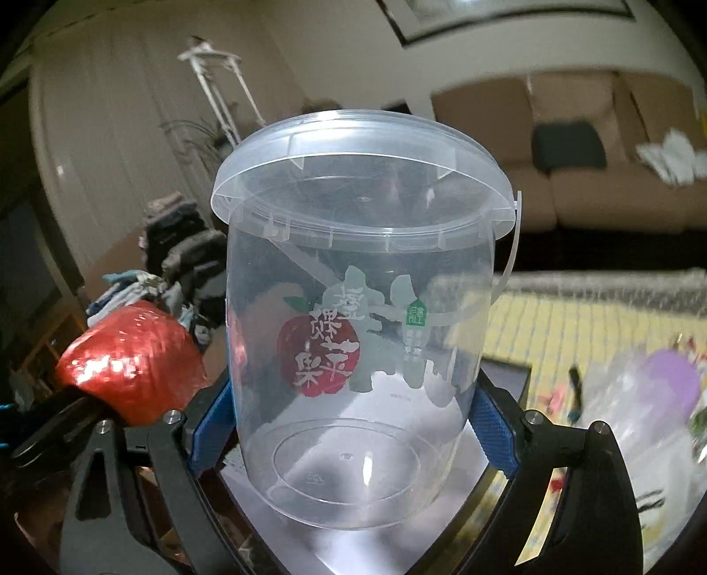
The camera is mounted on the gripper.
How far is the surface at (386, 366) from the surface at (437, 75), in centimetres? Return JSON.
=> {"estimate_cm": 187.0}
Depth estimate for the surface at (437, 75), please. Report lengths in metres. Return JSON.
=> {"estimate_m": 1.275}
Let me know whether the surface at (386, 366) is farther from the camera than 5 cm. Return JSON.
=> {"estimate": true}
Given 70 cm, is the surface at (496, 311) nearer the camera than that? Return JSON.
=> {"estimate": true}
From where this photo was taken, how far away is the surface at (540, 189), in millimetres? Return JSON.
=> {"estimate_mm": 833}
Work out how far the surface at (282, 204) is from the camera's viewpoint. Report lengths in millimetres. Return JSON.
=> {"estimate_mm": 69}
